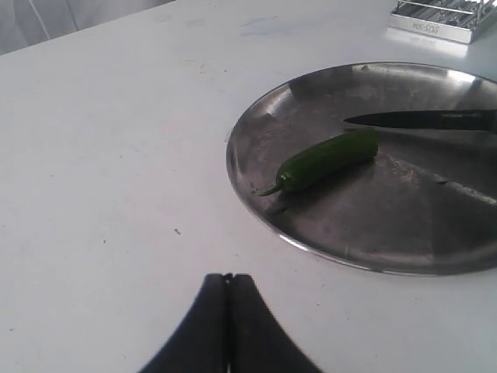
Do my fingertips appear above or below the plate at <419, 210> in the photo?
below
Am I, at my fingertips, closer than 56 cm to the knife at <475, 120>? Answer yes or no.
yes
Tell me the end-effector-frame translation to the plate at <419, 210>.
right 13.8 cm, down 5.0 cm and forward 18.3 cm
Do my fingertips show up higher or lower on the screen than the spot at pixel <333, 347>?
higher
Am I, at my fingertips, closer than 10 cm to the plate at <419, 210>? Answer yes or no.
no
